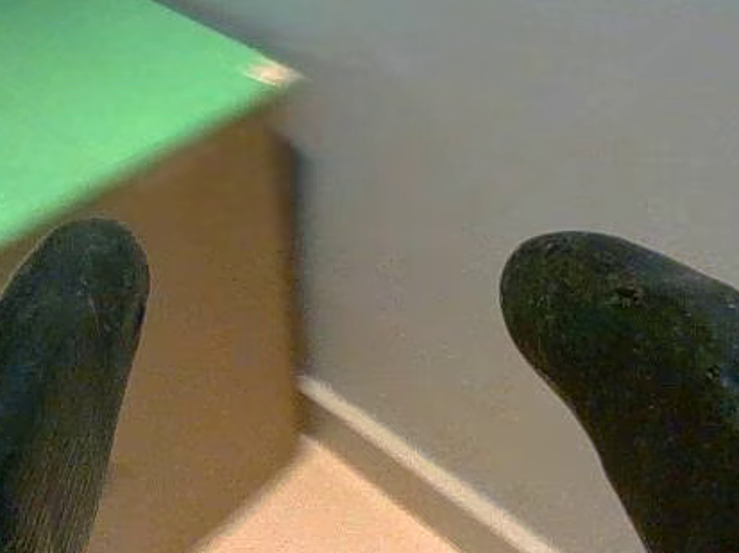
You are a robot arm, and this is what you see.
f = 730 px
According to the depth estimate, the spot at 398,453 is 810 millimeters from the camera.
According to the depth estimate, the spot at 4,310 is 70 millimeters from the camera.
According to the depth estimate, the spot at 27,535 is 61 millimeters from the camera.
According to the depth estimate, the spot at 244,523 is 848 millimeters from the camera.
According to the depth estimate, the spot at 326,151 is 565 millimeters from the camera.
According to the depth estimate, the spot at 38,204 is 410 millimeters from the camera.
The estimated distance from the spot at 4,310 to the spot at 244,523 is 834 millimeters.
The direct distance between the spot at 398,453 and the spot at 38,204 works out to 515 millimeters.
